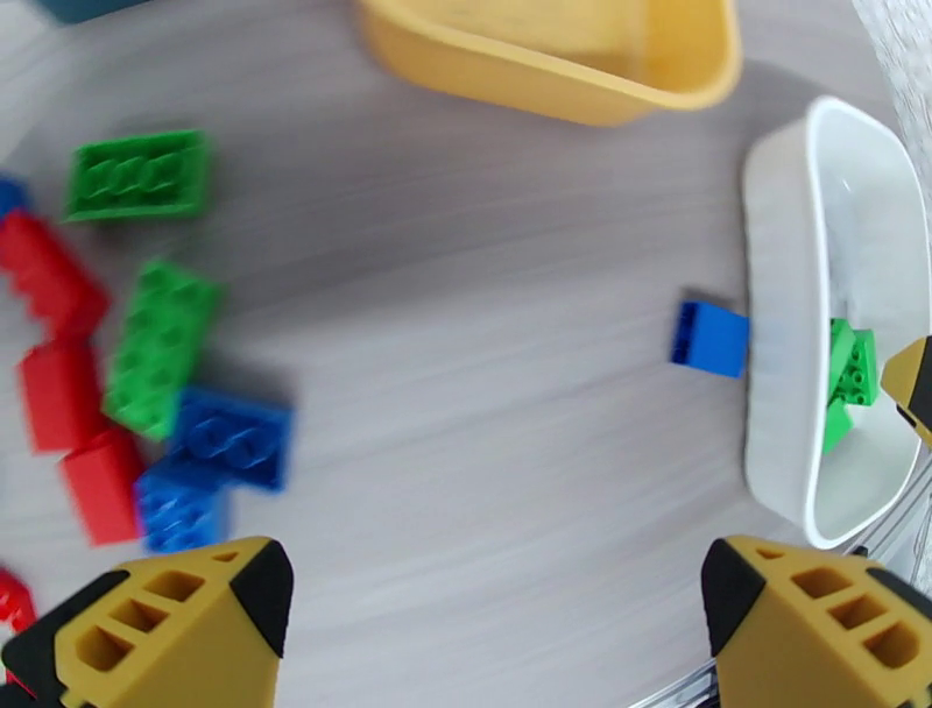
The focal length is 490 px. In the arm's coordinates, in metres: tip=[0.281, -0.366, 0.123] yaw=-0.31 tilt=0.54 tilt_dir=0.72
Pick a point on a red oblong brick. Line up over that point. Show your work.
Red oblong brick: pixel (101, 473)
Spot straight below the gripper: (402, 460)
Gap right in the image ≈ -0.123 m
Gap up in the image ≈ 0.001 m
Image right, in the arm's axes = (cos(yaw), sin(yaw)) = (cos(-0.31), sin(-0.31)) = (0.952, -0.305)
Image up, in the arm's axes = (-sin(yaw), cos(yaw)) = (0.305, 0.952)
Move = gap right × image right + gap up × image up = -0.123 × (0.952, -0.305) + 0.001 × (0.305, 0.952) = (-0.117, 0.038) m
New position = tip + move = (0.281, -0.366) + (-0.117, 0.038) = (0.164, -0.328) m
Length of the move = √((-0.117)² + 0.038²) = 0.123 m
Lined up before moving (within 0.02 m)? 0.123 ≥ 0.02, so no
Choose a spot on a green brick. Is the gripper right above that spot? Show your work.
Green brick: pixel (143, 175)
Spot straight below the gripper: (402, 460)
Gap right in the image ≈ -0.106 m
Gap up in the image ≈ 0.112 m
Image right, in the arm's axes = (cos(yaw), sin(yaw)) = (cos(-0.31), sin(-0.31)) = (0.952, -0.305)
Image up, in the arm's axes = (-sin(yaw), cos(yaw)) = (0.305, 0.952)
Move = gap right × image right + gap up × image up = -0.106 × (0.952, -0.305) + 0.112 × (0.305, 0.952) = (-0.067, 0.139) m
New position = tip + move = (0.281, -0.366) + (-0.067, 0.139) = (0.214, -0.227) m
Length of the move = √((-0.067)² + 0.139²) = 0.154 m
Lined up (within 0.02 m)? 0.154 ≥ 0.02, so no
